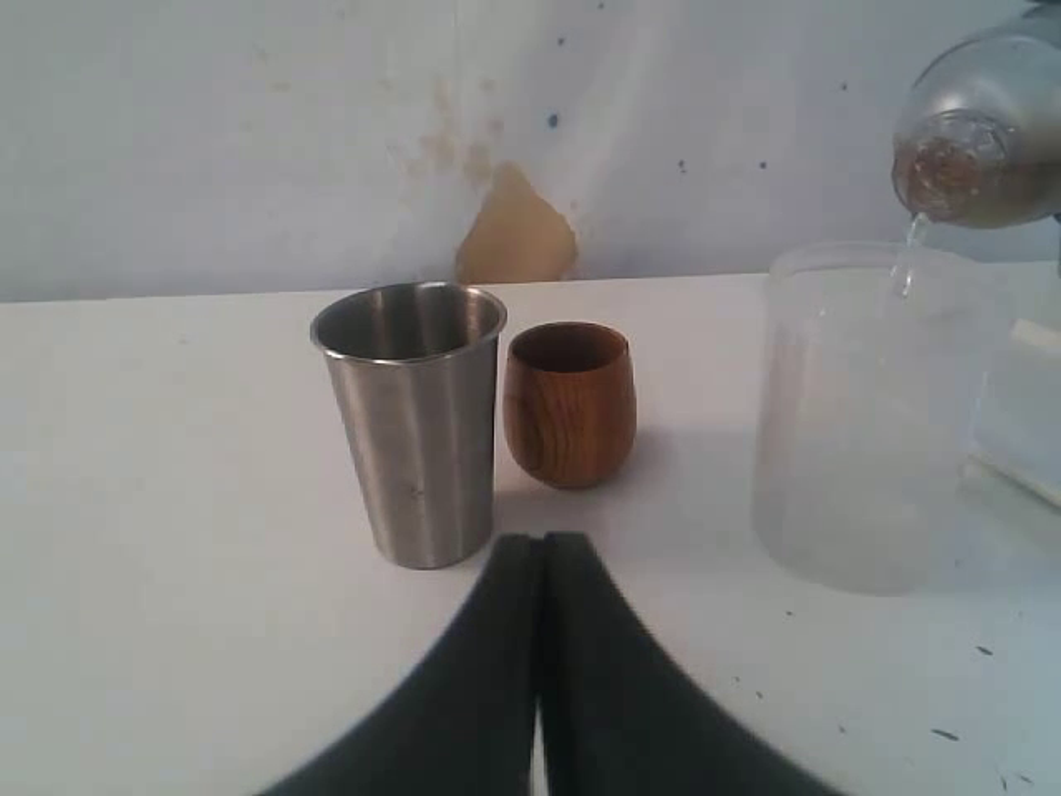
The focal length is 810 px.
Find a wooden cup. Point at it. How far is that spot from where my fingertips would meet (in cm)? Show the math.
Where the fingertips would meet: at (538, 578), depth ≈ 12.0 cm
Wooden cup: at (569, 380), depth ≈ 42.2 cm
Ahead = object depth - fingertip depth = 42.2 - 12.0 = 30.2 cm
Right of the fingertips ≈ 2.0 cm
Down from the fingertips ≈ -2.2 cm
Distance = √(ahead² + right² + down²) = √(30.2² + 2.0² + (-2.2)²) = 30.3 cm
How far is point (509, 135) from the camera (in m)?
0.69
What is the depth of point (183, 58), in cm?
65.0
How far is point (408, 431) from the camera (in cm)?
35.2
